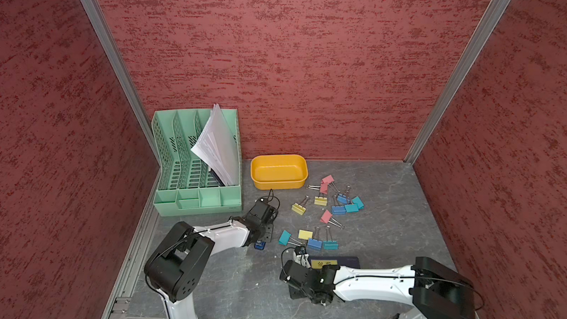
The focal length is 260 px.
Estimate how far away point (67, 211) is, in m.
0.701
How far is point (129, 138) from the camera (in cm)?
99.6
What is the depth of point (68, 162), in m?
0.700
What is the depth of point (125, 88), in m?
0.950
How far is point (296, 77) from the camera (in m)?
0.943
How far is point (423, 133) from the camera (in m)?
1.116
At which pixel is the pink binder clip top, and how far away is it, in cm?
(329, 179), 113.8 cm
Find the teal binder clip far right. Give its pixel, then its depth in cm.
(358, 201), 105.9 cm
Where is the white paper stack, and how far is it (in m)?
(216, 143), 0.952 m
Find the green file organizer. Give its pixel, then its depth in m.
(187, 184), 1.132 m
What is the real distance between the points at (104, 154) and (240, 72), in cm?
54.0
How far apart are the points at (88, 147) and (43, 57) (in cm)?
24.6
